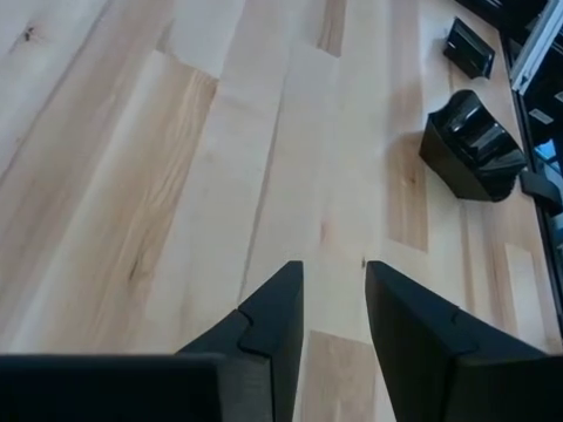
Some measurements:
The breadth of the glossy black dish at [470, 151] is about 9 cm.
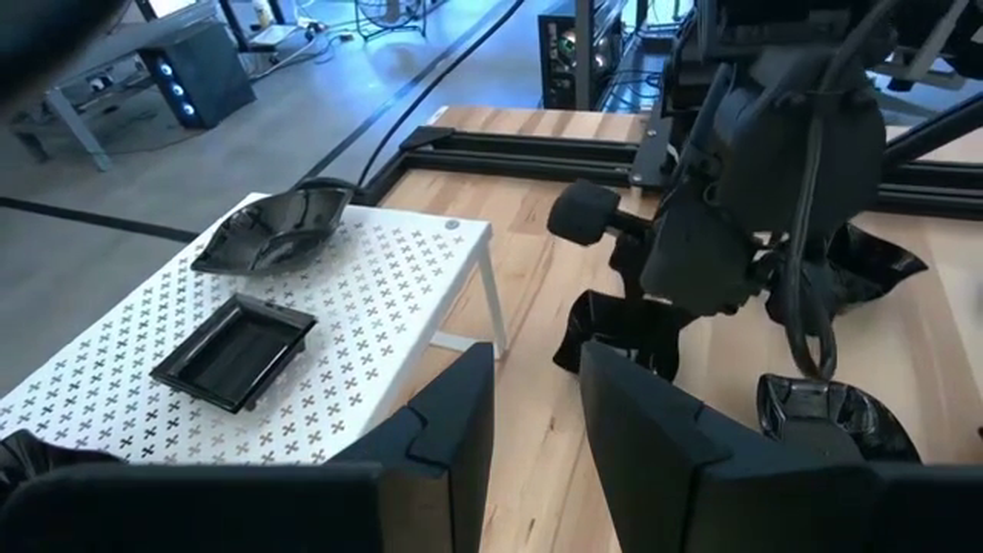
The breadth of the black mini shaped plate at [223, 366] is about 6 cm.
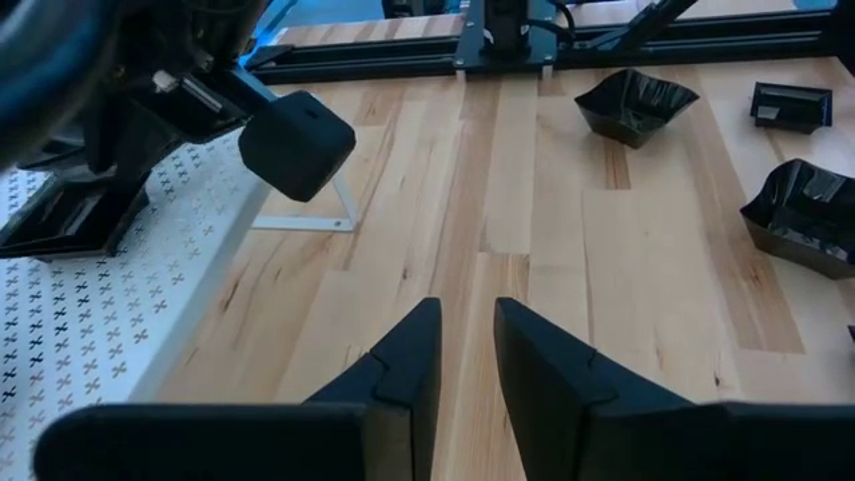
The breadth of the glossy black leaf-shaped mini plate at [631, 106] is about 9 cm.
